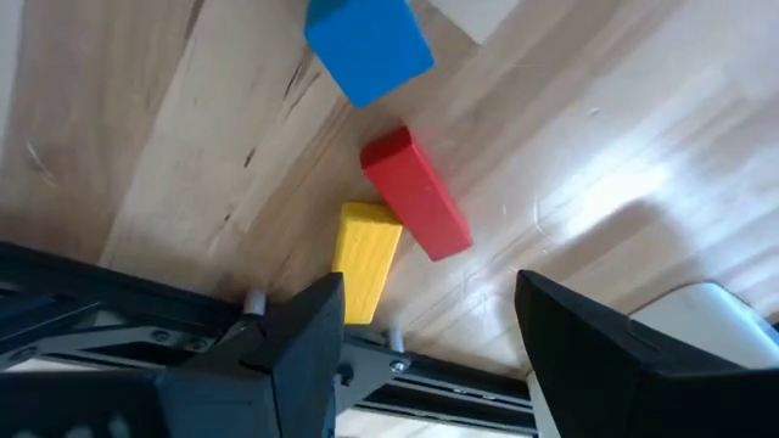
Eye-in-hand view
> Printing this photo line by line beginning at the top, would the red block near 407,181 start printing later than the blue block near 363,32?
yes
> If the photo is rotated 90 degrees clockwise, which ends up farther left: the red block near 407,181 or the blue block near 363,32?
the red block
